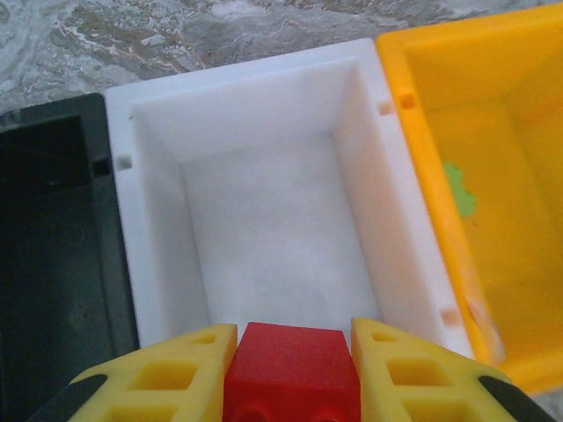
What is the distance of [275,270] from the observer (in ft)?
0.682

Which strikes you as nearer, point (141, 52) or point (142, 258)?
point (142, 258)

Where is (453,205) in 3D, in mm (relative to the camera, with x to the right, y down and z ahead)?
(67, -3, 137)

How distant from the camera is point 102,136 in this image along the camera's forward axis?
14.2 centimetres

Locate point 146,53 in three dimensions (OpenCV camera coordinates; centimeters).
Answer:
(-9.6, -11.0, 23.7)

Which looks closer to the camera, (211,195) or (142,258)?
(142,258)

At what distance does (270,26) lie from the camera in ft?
0.795

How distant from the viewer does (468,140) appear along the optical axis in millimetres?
223

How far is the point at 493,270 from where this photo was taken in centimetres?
20.8

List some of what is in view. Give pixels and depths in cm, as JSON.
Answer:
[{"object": "red brick", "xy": [290, 369], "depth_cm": 6.8}]

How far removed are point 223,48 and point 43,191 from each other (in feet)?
0.485

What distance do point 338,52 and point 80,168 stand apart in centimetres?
14.9

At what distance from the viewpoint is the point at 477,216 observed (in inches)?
8.42

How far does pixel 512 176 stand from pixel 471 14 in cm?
12.4

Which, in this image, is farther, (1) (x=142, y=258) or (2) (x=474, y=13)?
(2) (x=474, y=13)

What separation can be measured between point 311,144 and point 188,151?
76mm

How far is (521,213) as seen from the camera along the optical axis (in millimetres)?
215

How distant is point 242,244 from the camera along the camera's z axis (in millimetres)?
210
